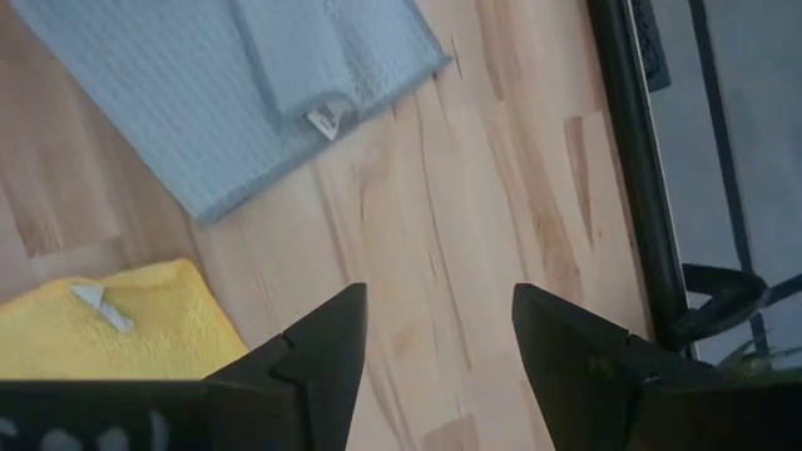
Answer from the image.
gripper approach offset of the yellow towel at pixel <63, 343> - 8.6 cm
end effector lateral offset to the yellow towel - 19.4 cm left
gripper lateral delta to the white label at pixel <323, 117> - 6.1 cm left
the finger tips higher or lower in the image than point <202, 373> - higher
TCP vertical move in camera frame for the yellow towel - down
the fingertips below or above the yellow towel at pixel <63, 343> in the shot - above
